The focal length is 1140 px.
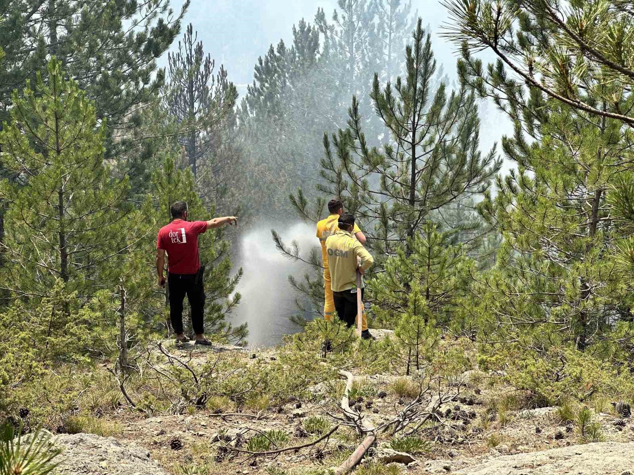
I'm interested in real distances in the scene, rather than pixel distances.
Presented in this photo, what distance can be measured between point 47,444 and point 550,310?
992 centimetres

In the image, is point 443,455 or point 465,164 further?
point 465,164

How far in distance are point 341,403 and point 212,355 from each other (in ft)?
13.8

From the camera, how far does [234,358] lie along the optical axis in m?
10.9

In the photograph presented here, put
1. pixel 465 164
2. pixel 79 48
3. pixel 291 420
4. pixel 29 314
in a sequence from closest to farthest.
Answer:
pixel 291 420, pixel 29 314, pixel 465 164, pixel 79 48

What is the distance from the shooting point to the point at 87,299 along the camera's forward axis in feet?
57.3

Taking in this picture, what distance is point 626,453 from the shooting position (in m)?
5.37

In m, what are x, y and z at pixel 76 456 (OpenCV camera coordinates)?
(-1.12, 1.02, 5.32)

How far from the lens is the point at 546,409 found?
8125 millimetres

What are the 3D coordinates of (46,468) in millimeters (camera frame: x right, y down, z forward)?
(-859, 733, 3621)

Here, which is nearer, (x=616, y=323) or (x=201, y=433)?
(x=201, y=433)

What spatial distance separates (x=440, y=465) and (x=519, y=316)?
8.05 meters

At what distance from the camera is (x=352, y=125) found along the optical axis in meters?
24.2

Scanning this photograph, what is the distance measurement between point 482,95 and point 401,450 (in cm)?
865

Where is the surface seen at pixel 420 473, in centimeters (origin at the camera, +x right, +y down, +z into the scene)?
(54, 124, 600)

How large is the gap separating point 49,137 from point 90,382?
869cm

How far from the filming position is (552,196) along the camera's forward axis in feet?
43.9

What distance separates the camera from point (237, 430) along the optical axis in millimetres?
7352

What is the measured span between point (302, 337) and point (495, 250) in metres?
17.4

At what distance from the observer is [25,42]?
28.8m

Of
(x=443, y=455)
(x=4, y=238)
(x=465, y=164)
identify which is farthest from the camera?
(x=465, y=164)

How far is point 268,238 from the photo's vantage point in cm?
7694

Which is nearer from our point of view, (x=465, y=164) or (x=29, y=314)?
(x=29, y=314)
